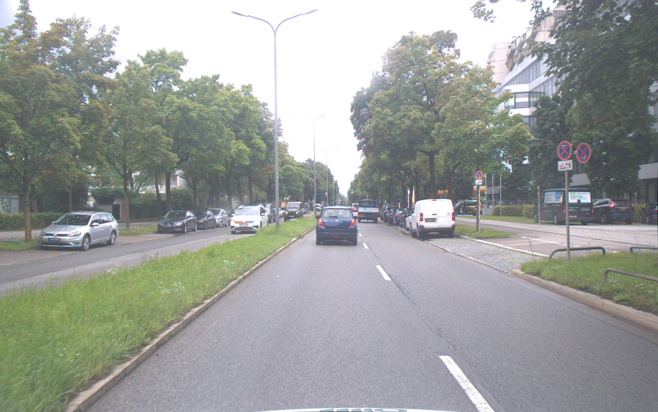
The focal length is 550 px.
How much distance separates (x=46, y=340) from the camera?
448cm

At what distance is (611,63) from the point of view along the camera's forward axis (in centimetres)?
1128

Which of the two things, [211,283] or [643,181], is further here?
[643,181]

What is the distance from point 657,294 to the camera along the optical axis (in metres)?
8.18

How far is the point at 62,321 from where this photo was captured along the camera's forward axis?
16.5 feet

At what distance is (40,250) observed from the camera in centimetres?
2224

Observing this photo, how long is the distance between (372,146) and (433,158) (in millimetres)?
5311

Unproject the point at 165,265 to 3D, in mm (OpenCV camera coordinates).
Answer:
(-3484, 1231, 11428)

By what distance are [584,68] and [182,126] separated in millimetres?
32517

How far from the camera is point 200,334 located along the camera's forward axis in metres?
6.55

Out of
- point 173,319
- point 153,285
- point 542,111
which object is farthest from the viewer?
point 542,111

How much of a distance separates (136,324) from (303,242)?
60.3ft

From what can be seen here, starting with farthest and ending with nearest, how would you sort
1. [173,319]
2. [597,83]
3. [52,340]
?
[597,83]
[173,319]
[52,340]

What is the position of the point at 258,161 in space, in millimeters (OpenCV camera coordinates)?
(-10030, -5129, 72981)

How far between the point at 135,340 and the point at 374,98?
103ft

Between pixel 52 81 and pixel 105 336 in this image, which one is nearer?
pixel 105 336

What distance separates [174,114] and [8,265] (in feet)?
72.2

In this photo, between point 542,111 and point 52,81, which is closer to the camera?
point 52,81

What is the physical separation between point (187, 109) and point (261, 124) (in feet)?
77.8

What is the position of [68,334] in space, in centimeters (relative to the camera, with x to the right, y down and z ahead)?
(-215, 101, 447)

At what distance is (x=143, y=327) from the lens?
18.6 feet

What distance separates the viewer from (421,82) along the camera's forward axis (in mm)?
35489

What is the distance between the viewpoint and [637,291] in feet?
28.6
